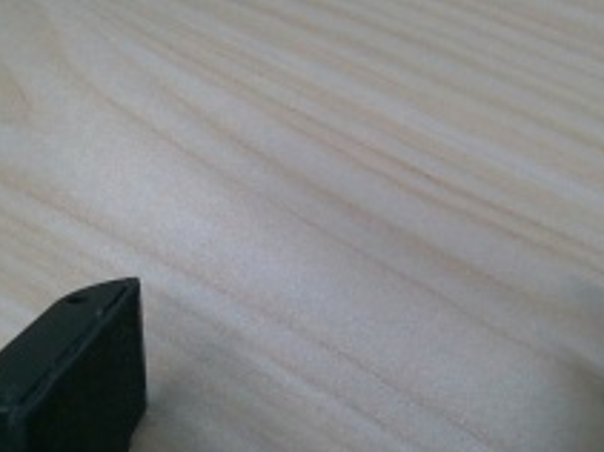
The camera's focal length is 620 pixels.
Prompt: If you measured from the camera, would the spot at (124, 324) or the spot at (107, 221) be closer?
Response: spot at (124, 324)

Prompt: How far into the scene is the spot at (276, 433), counting from the camera (centimetres)? Digits only.
Response: 10.3

Prompt: What is the depth value of the spot at (233, 195) (centimetres)? Digits only.
Response: 12.9

Prompt: From the spot at (124, 324), how far is the spot at (67, 173) (centimetres)? Digits only.
Response: 6.1

